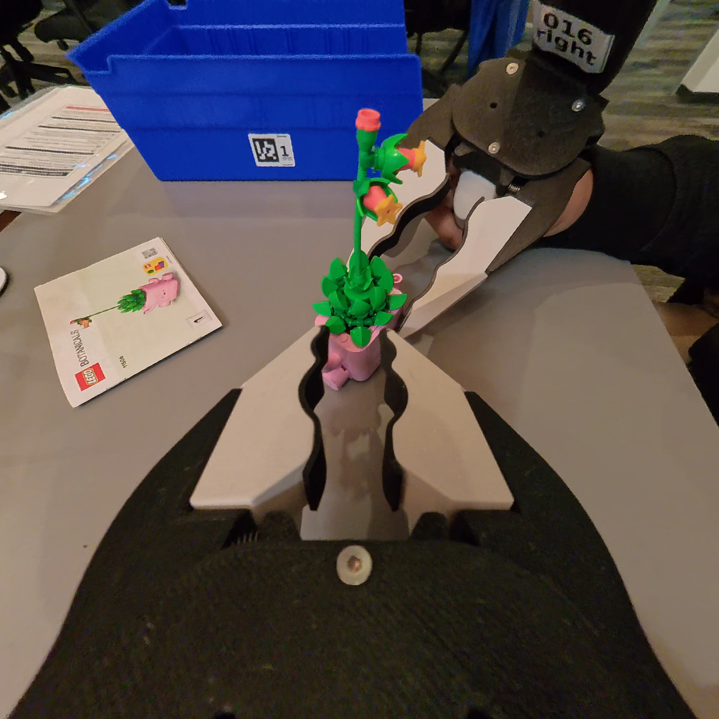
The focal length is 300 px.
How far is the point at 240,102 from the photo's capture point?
10.41 inches

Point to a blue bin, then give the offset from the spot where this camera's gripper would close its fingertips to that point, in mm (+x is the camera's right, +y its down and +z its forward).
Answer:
(249, 101), offset (-96, -210, 110)

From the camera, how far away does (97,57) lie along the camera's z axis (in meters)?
0.260

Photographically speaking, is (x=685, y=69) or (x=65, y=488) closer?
(x=65, y=488)

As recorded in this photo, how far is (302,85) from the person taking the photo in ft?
0.827

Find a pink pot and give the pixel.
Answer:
[352, 360]

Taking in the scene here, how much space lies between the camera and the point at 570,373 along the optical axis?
0.682ft

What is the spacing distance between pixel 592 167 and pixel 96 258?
0.411 meters

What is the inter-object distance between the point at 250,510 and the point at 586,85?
9.25 inches

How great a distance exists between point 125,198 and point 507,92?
35.8cm

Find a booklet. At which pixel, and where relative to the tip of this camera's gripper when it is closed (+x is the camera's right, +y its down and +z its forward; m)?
[124, 319], offset (-0.176, -0.016, 0.074)

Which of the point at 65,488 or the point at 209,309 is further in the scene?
the point at 209,309

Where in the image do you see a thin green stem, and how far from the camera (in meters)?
(357,229), 0.124 meters

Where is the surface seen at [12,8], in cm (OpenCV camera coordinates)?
(-177.2, -179.3, 154.3)

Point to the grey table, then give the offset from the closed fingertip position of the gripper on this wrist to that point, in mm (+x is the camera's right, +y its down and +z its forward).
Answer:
(155, 447), offset (-123, 68, 29)

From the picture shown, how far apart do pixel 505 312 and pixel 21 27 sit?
2.979 m

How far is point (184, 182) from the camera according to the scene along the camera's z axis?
33.1cm

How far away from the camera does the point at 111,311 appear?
0.231 meters

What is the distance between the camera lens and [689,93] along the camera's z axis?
2.053 metres

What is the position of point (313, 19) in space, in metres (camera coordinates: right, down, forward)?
(-0.055, -0.405, 0.359)

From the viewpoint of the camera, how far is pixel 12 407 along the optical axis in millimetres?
195

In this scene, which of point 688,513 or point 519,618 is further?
point 688,513
